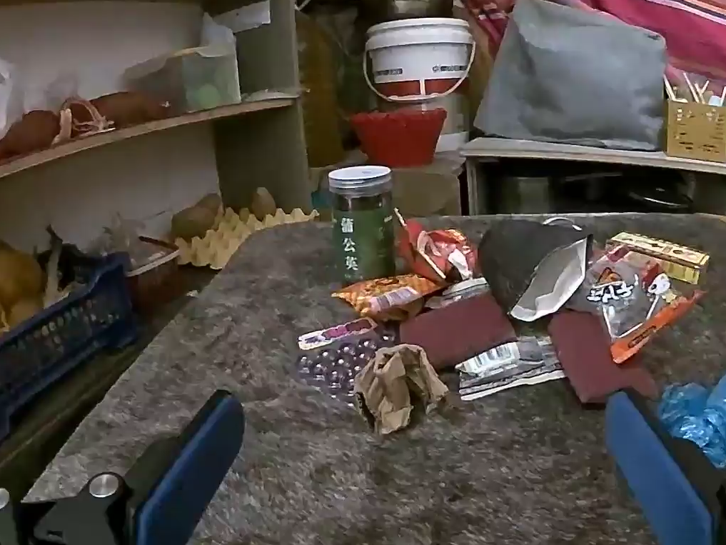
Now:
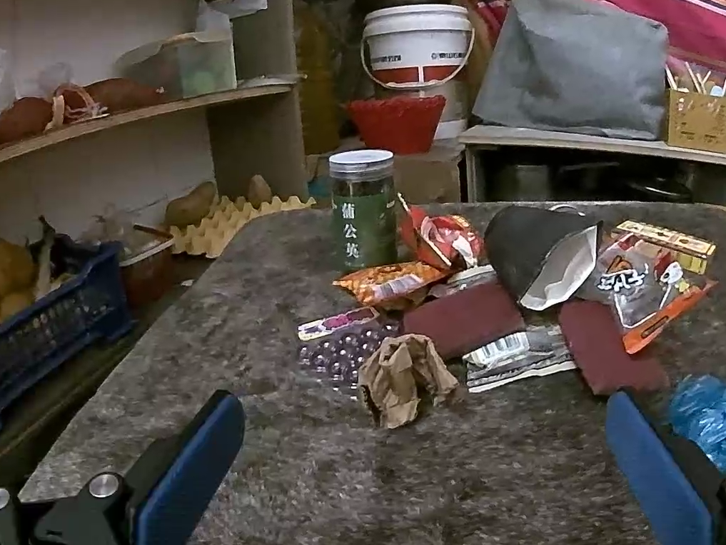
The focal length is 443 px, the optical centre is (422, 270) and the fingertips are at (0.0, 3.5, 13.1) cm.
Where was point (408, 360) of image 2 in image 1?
[402, 369]
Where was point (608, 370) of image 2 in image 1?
[596, 379]
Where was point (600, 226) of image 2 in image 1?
[590, 239]
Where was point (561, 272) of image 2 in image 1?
[551, 284]
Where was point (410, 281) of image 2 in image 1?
[406, 293]
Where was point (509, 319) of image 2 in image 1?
[500, 330]
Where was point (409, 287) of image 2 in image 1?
[405, 299]
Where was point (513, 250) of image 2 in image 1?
[505, 263]
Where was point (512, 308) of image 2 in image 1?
[503, 319]
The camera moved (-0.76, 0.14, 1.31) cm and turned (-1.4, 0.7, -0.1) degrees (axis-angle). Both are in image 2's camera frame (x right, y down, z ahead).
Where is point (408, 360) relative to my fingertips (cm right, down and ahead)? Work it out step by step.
Same point in image 1: (402, 369)
Lens distortion: too large to triangulate
Depth ≈ 25.6 cm
Right of the camera = (x - centre x) × depth / focal length = (408 - 422) × 25.6 / 443 = -0.8 cm
Down from the camera = (y - centre y) × depth / focal length = (360 - 270) × 25.6 / 443 = 5.2 cm
From the fingertips = (right, down, depth) - fingertips = (-0.8, 5.2, 25.6) - (0.0, 3.5, 13.1) = (-0.8, 1.7, 12.5) cm
Is that point where the fingertips would close? no
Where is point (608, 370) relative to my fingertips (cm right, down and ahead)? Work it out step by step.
Same point in image 1: (596, 379)
Lens distortion: too large to triangulate
Depth ≈ 26.3 cm
Right of the camera ≈ 12.1 cm
Down from the camera ≈ 6.4 cm
From the fingertips = (right, down, depth) - fingertips = (12.1, 6.4, 26.3) - (0.0, 3.5, 13.1) = (12.1, 2.9, 13.2) cm
Is that point where the fingertips would close? no
